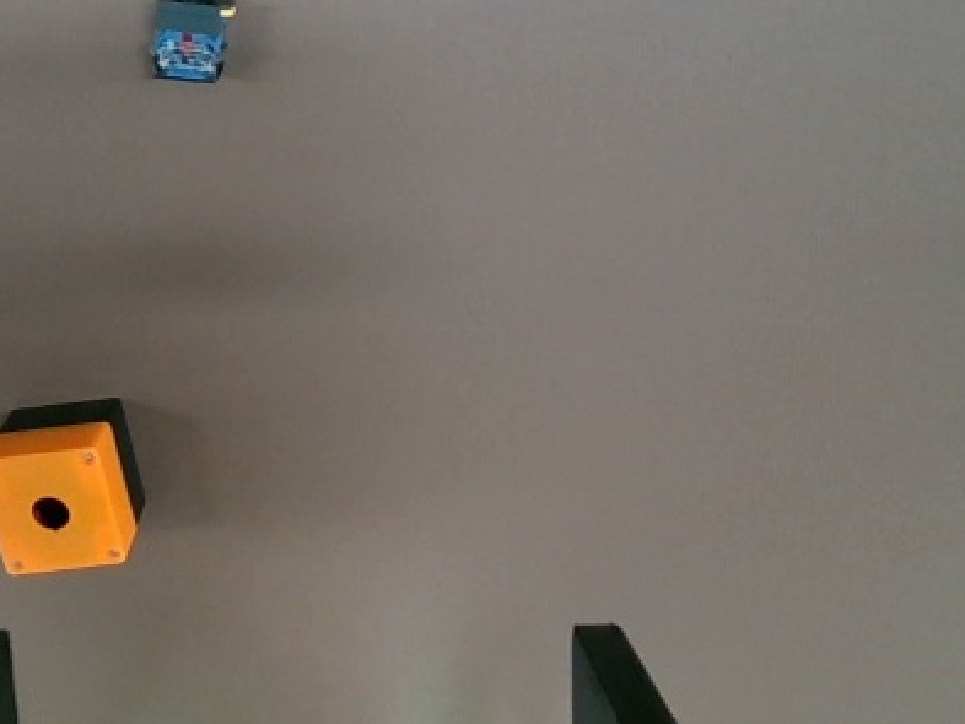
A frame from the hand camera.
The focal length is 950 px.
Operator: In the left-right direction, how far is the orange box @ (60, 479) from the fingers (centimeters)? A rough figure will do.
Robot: Probably 15 cm left.
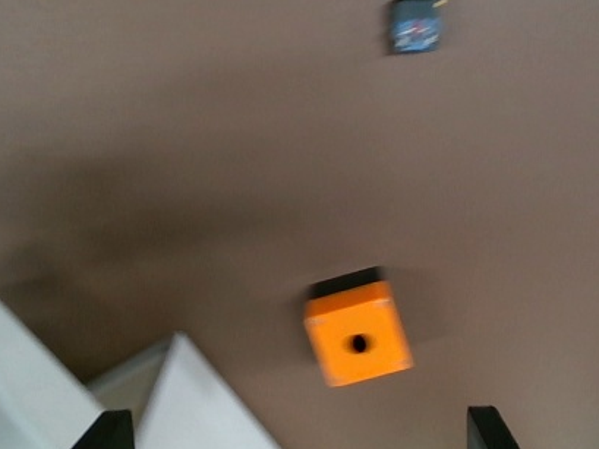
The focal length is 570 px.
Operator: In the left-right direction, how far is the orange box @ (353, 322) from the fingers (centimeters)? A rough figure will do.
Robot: Probably 3 cm right.
